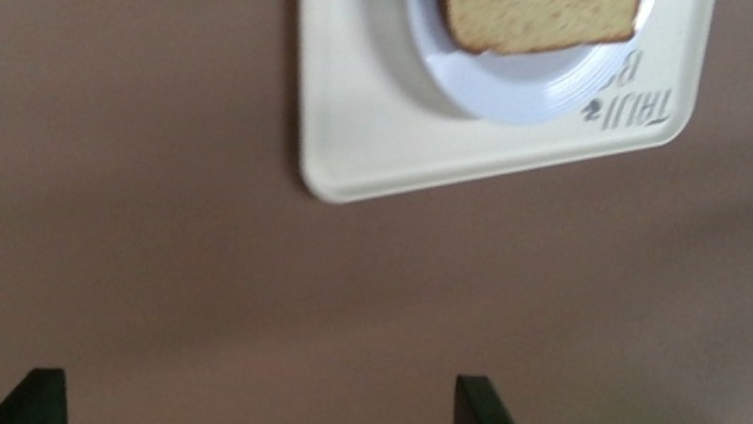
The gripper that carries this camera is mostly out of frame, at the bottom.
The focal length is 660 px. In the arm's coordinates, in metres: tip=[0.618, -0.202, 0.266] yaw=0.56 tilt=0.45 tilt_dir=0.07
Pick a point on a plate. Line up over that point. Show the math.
Plate: at (514, 89)
Spot straight below the gripper: (115, 146)
Gap right in the image ≈ 0.291 m
Gap up in the image ≈ 0.012 m
Image right, in the arm's axes = (cos(yaw), sin(yaw)) = (cos(0.56), sin(0.56)) = (0.847, 0.531)
Image up, in the arm's axes = (-sin(yaw), cos(yaw)) = (-0.531, 0.847)
Move = gap right × image right + gap up × image up = 0.291 × (0.847, 0.531) + 0.012 × (-0.531, 0.847) = (0.240, 0.165) m
Goal = tip + move = (0.618, -0.202) + (0.240, 0.165) = (0.858, -0.037) m
Distance to move = √(0.240² + 0.165²) = 0.291 m
Lined up to begin with (within 0.02 m)? 0.291 ≥ 0.02, so no
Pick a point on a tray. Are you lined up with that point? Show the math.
Tray: at (384, 134)
Spot straight below the gripper: (115, 146)
Gap right in the image ≈ 0.189 m
Gap up in the image ≈ -0.015 m
Image right, in the arm's axes = (cos(yaw), sin(yaw)) = (cos(0.56), sin(0.56)) = (0.847, 0.531)
Image up, in the arm's axes = (-sin(yaw), cos(yaw)) = (-0.531, 0.847)
Move = gap right × image right + gap up × image up = 0.189 × (0.847, 0.531) + (-0.015) × (-0.531, 0.847) = (0.168, 0.088) m
Goal = tip + move = (0.618, -0.202) + (0.168, 0.088) = (0.786, -0.114) m
Distance to move = √(0.168² + 0.088²) = 0.190 m
Lined up (within 0.02 m)? 0.190 ≥ 0.02, so no
